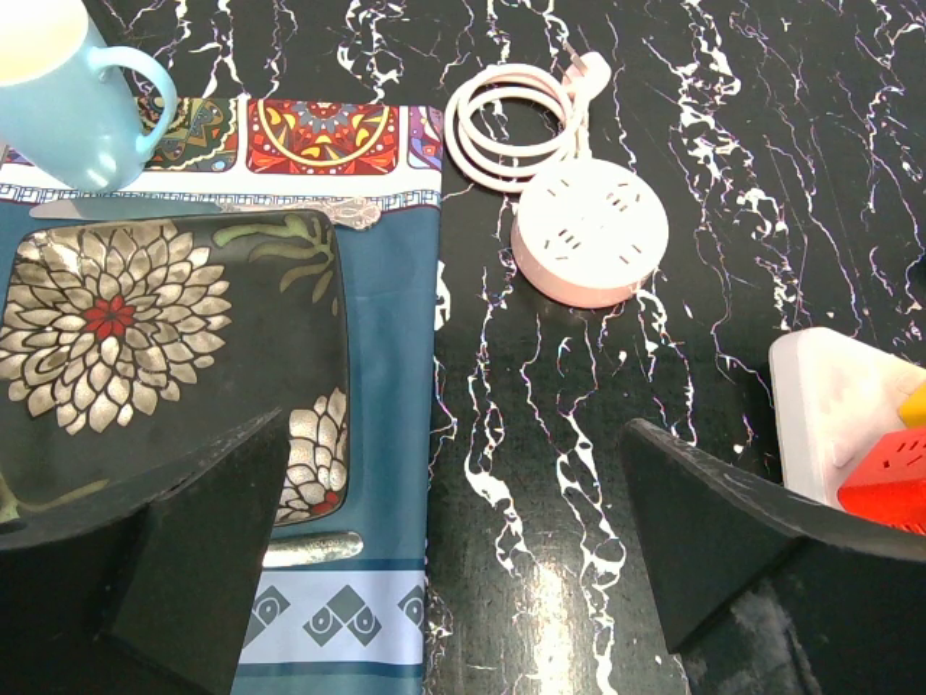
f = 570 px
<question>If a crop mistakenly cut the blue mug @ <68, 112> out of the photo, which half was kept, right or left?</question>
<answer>right</answer>
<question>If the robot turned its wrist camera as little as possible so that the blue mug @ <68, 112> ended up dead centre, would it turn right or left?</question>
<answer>left</answer>
